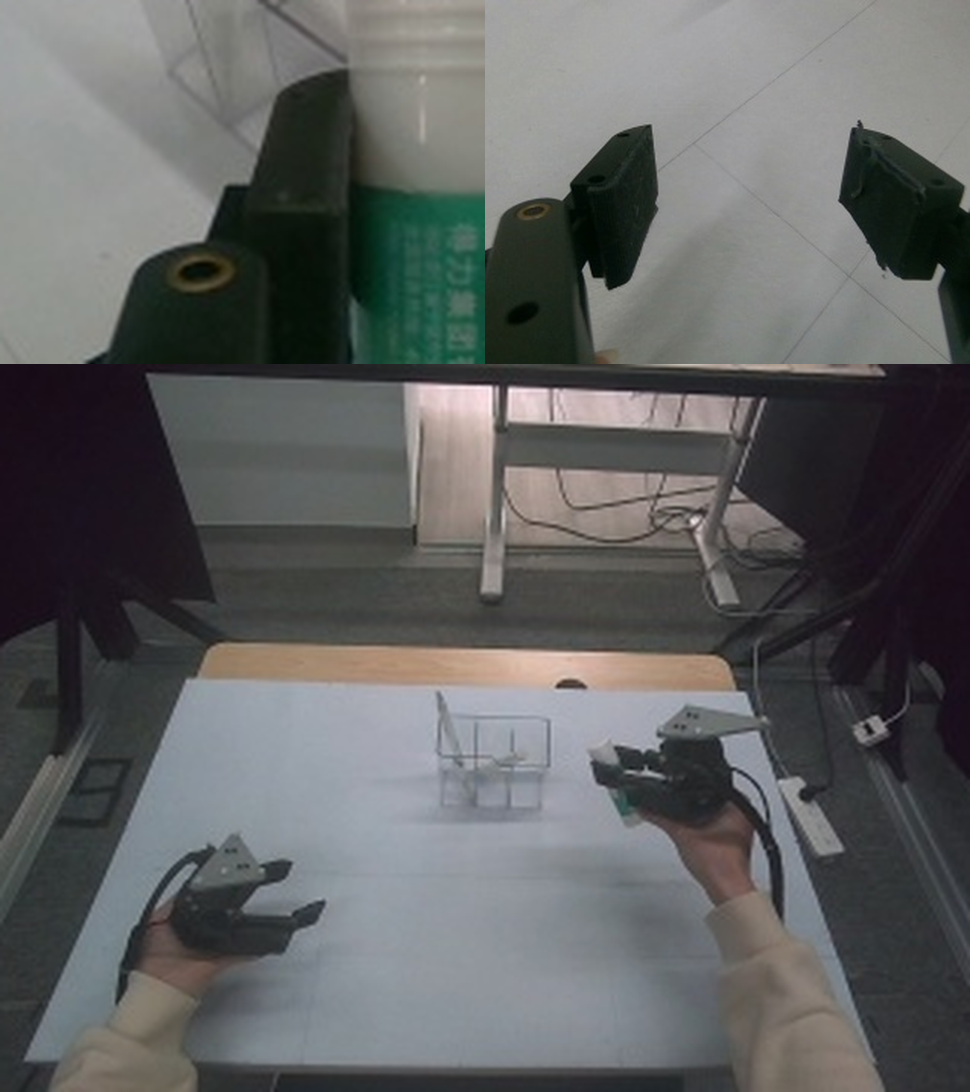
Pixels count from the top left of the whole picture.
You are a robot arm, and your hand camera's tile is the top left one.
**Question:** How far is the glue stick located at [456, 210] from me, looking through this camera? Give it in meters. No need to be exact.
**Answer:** Its depth is about 0.09 m.

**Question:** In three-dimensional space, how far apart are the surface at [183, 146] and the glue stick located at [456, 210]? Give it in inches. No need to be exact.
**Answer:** 8 in or so.

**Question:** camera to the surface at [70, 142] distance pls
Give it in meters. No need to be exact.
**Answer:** Around 0.30 m.

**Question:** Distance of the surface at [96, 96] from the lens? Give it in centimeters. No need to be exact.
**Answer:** 31 cm from the camera.

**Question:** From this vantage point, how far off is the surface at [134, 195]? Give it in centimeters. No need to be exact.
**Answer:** I'd say 28 cm.

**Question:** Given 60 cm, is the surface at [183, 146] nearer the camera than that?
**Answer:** Yes

